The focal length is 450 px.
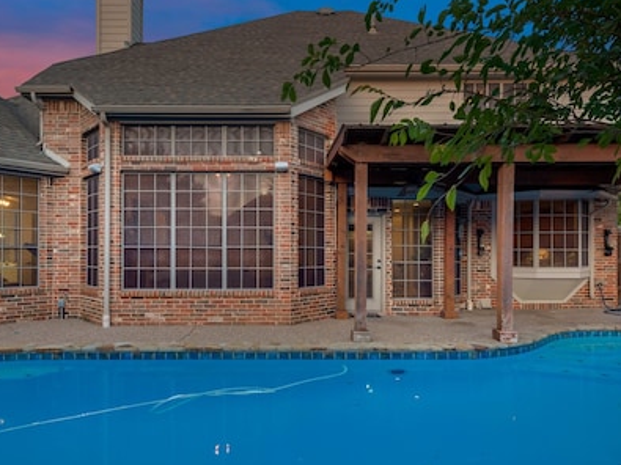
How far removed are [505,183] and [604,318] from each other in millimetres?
4572

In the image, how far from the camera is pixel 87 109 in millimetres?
8817

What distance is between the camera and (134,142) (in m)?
8.20

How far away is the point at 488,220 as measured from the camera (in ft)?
37.2

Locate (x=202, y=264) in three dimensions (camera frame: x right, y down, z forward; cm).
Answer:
(-208, 61, 827)

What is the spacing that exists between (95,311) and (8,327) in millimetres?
1492

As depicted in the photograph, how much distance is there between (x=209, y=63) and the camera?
10.0 m

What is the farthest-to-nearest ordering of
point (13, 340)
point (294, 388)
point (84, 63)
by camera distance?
point (84, 63) → point (13, 340) → point (294, 388)

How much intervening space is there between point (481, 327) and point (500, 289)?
4.62 feet

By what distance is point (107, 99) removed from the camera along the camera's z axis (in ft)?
26.5

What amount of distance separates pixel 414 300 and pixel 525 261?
3.08 m

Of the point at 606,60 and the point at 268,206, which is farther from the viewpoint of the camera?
the point at 268,206

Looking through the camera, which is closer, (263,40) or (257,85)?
(257,85)

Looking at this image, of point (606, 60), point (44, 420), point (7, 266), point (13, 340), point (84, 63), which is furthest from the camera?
point (84, 63)

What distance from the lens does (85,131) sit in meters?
8.77

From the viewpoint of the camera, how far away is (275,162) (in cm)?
834

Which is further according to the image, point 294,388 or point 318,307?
point 318,307

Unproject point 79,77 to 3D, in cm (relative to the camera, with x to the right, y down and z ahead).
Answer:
(-499, -333, 923)

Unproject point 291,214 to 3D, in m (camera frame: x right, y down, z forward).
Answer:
(-0.39, -0.33, 8.43)

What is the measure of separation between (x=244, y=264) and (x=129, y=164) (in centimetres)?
287

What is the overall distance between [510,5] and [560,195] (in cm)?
1048

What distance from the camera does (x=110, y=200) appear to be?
813cm

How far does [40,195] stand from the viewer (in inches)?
346
